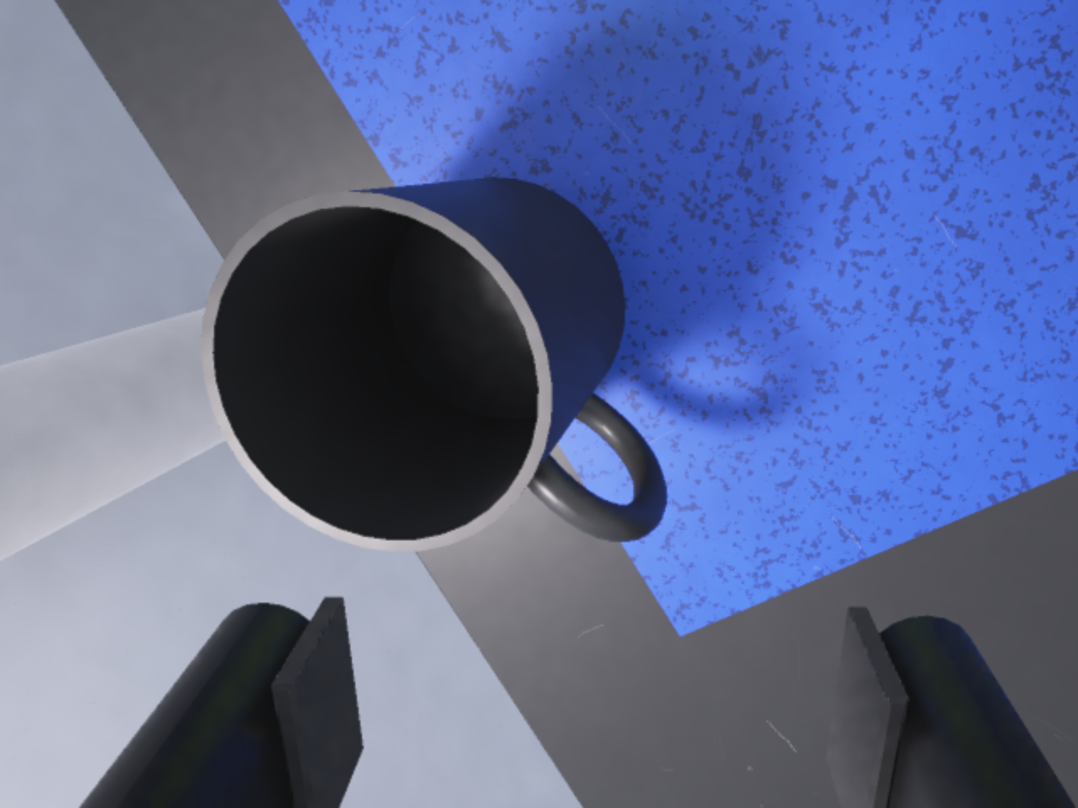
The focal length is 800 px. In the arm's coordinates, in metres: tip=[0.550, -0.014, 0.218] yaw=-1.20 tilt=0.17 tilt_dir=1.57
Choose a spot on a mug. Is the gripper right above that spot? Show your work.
Mug: at (423, 362)
Where the gripper would land: (705, 338)
Error right in the image: about -0.098 m
Error up in the image: about -0.014 m
Image right, in the arm's axes = (cos(yaw), sin(yaw)) = (cos(-1.20), sin(-1.20)) = (0.362, -0.932)
Image up, in the arm's axes = (-sin(yaw), cos(yaw)) = (0.932, 0.362)
Move = error right * image right + error up * image up = -0.098 * (0.362, -0.932) + (-0.014) * (0.932, 0.362) = (-0.049, 0.086) m
New position = tip + move = (0.550, -0.014) + (-0.049, 0.086) = (0.501, 0.072) m
Distance to move = sqrt((-0.049)^2 + 0.086^2) = 0.099 m
Lined up (within 0.02 m)? 0.099 >= 0.02, so no
